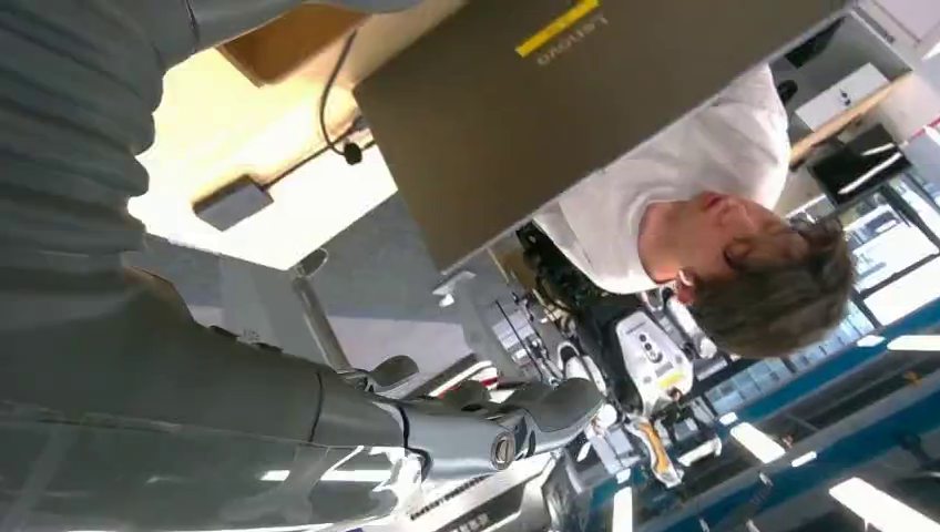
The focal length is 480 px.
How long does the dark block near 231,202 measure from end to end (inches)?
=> 2.9 in
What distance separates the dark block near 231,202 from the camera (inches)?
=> 20.1 in
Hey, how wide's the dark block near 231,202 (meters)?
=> 0.041 m
